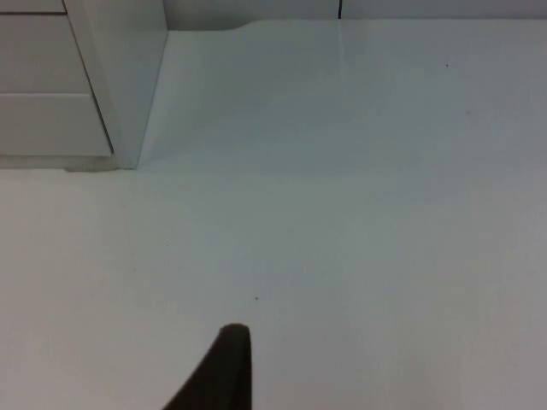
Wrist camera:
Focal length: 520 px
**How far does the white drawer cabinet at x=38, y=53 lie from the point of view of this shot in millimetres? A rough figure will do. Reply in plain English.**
The depth of the white drawer cabinet at x=38, y=53 is 433 mm.

